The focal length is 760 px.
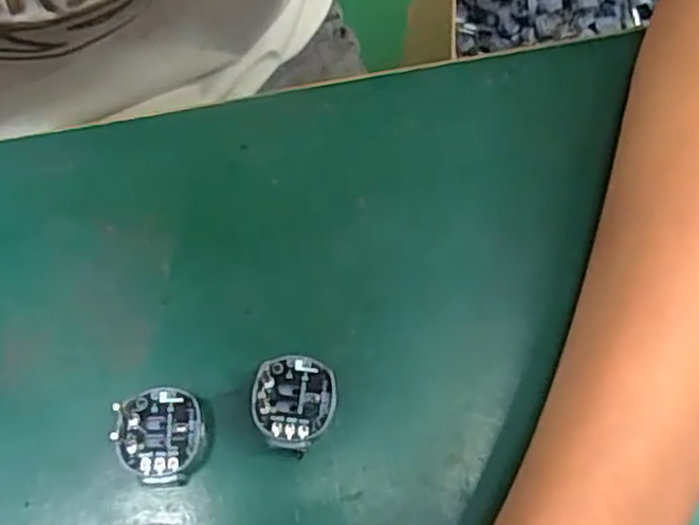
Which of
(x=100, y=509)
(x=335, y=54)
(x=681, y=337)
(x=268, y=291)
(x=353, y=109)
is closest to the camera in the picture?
(x=681, y=337)

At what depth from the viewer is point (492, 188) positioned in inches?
10.60

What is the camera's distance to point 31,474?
0.230m

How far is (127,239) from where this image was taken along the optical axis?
0.260 meters

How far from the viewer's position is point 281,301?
25.1cm

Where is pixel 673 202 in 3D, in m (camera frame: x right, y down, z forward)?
(0.088, -0.016, 0.209)

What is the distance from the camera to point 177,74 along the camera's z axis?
438 mm

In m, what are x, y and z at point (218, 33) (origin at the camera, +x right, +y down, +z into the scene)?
(-0.074, -0.129, 0.426)

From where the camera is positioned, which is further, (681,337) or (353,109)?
(353,109)

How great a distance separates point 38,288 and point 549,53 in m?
0.204

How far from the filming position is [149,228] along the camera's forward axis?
26.1cm

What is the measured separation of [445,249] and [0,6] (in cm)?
19.5

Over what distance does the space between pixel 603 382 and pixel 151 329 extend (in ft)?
0.461

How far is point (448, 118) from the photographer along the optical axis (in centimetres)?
28.0

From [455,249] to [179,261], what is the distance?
9.4 centimetres

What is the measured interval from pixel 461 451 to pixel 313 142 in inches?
4.68

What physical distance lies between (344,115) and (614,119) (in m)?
0.100

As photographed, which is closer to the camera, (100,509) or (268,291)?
(100,509)

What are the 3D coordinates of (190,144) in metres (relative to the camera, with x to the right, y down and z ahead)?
(-0.057, -0.043, 0.275)

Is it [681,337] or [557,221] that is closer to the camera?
[681,337]

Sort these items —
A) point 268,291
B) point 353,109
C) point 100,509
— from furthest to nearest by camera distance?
point 353,109 > point 268,291 > point 100,509

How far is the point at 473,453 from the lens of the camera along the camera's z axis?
9.36 inches

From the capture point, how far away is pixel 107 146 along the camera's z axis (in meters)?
0.273
